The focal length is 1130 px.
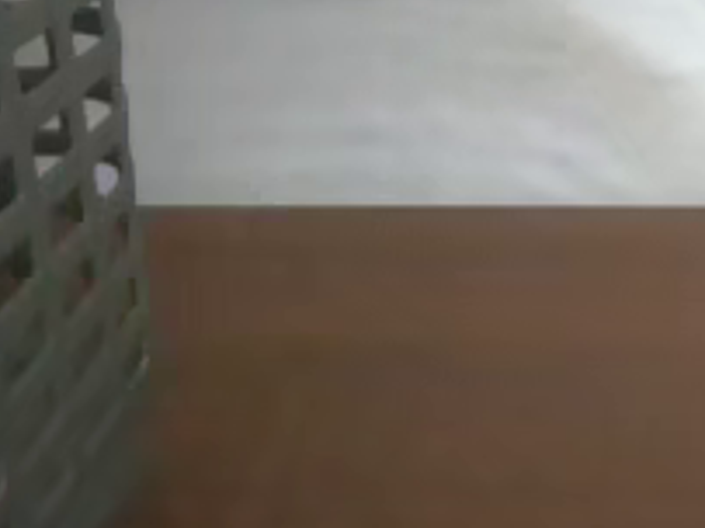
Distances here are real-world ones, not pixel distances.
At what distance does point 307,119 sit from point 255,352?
0.804ft

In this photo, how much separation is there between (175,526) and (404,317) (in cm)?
13.6

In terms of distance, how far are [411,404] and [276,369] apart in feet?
0.20

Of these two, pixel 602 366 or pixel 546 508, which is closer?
pixel 546 508

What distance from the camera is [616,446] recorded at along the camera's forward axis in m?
0.37

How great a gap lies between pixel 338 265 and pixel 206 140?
21.2 cm

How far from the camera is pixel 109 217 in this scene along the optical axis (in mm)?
360

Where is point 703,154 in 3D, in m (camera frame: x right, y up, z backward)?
(0.195, 0.062, -0.611)

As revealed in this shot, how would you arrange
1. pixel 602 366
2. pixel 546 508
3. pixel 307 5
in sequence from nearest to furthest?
pixel 546 508
pixel 602 366
pixel 307 5

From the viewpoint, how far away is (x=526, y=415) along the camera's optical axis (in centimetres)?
39.1

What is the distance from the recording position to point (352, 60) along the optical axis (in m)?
0.64

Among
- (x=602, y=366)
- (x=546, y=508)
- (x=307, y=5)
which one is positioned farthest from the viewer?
(x=307, y=5)

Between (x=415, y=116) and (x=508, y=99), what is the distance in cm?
5.5

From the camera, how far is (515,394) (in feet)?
1.32

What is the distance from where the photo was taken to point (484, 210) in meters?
0.54

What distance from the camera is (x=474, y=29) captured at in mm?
615

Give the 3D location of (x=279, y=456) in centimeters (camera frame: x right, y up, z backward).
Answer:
(-2.3, -6.6, -39.0)

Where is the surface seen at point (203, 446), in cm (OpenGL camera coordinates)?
(-5.0, -6.3, -40.3)

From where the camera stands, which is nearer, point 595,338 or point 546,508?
point 546,508

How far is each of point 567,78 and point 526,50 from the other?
27 millimetres

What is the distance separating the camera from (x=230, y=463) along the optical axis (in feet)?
1.28

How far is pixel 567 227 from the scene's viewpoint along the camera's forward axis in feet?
1.68
